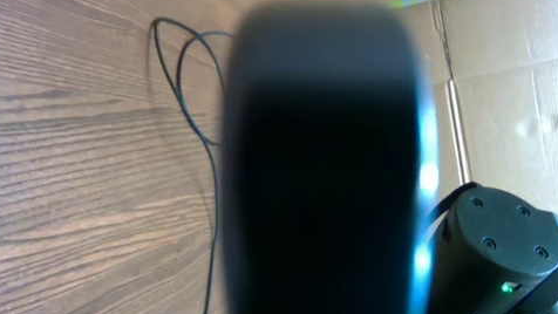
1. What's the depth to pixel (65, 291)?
0.324 metres
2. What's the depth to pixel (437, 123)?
0.967 metres
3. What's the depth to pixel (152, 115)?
0.487 metres
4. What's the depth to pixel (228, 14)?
0.779 metres
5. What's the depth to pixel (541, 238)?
0.190 metres
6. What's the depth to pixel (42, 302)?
0.304 metres
